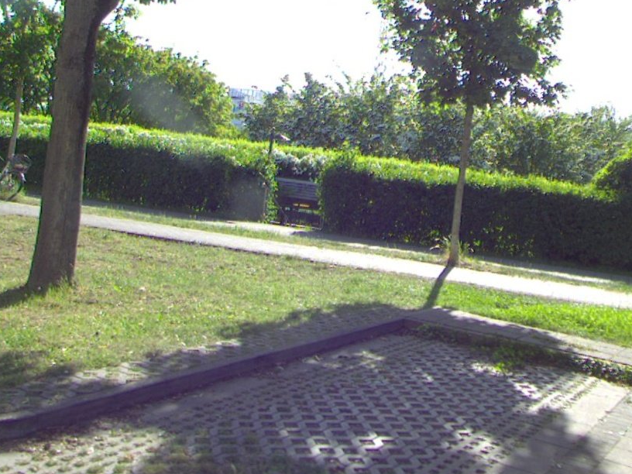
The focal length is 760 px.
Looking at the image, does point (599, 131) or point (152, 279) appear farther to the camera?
point (599, 131)

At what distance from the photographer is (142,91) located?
40862mm

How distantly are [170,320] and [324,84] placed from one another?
3078 centimetres

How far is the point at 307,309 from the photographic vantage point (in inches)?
320

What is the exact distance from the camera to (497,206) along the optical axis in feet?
53.9

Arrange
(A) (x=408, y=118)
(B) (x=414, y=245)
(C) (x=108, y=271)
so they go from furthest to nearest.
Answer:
(A) (x=408, y=118) → (B) (x=414, y=245) → (C) (x=108, y=271)

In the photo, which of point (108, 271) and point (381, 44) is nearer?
point (108, 271)

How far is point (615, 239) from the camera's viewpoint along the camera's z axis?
15.5 m

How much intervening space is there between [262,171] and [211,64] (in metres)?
25.9

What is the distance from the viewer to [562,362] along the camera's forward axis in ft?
23.2

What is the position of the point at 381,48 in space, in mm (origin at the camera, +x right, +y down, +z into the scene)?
(1082, -2997, 12496)

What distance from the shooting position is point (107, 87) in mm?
38971

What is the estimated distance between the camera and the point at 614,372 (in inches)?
270

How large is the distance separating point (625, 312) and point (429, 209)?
8.04m

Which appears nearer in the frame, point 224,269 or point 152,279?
point 152,279

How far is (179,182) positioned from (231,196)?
135 centimetres

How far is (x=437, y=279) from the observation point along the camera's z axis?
35.4ft

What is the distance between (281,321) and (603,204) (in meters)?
10.4

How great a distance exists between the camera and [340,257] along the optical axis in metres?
12.3

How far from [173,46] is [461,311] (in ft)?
126

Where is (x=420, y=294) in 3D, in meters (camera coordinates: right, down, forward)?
(1.33, 0.70, 9.68)

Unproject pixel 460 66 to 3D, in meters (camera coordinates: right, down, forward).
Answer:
(2.48, -2.82, 12.96)

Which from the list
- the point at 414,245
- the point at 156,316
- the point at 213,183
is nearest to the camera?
the point at 156,316
